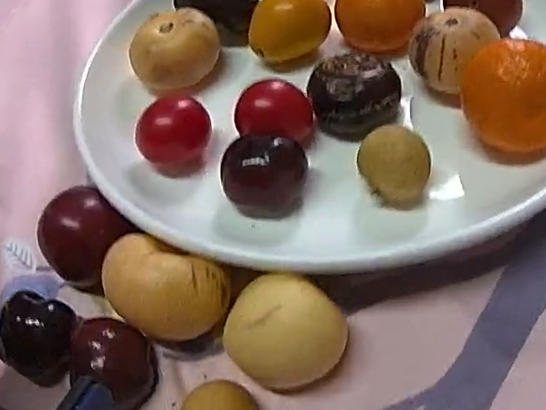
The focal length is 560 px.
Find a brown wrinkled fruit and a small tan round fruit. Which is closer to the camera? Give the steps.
Brown wrinkled fruit: pixel (353, 93), depth ≈ 22.8 cm
Small tan round fruit: pixel (393, 164), depth ≈ 20.5 cm
Depths: 20.5 < 22.8
Closer: small tan round fruit
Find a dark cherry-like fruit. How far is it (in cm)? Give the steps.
Pixel: (265, 175)
Endpoints: (220, 173), (306, 179)
Span in pixels = √((306 - 220)² + (179 - 173)²) = 86 px
Real span ≈ 3.3 cm
Distance = focal length × real span / span in pixels = 560 × 3.3 / 86 = 21.5 cm
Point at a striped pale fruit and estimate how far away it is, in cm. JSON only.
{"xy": [452, 50], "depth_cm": 22.6}
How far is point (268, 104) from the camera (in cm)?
22.3
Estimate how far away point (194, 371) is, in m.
0.190
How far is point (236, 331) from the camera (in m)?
0.169
